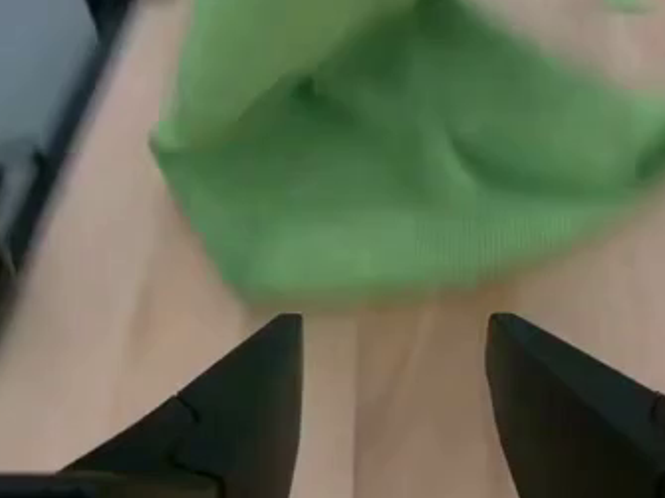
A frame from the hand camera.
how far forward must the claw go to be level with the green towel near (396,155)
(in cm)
18.9 cm
